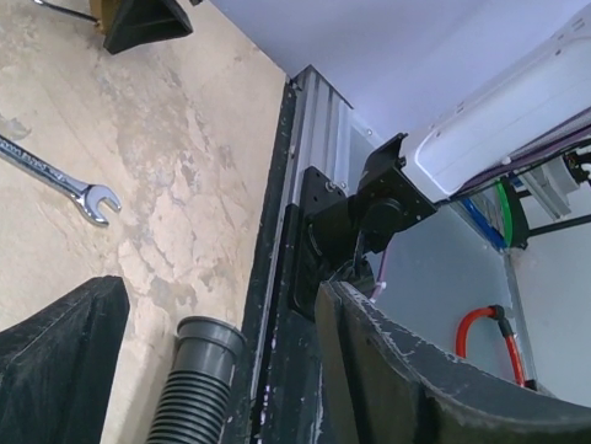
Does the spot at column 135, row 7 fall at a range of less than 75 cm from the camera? Yes.
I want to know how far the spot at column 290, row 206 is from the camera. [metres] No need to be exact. 0.59 m.
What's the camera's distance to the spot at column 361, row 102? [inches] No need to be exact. 33 in.
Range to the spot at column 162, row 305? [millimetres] 415 mm.
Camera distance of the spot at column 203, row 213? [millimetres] 493 mm.
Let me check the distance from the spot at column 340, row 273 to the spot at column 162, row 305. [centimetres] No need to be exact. 23 cm.
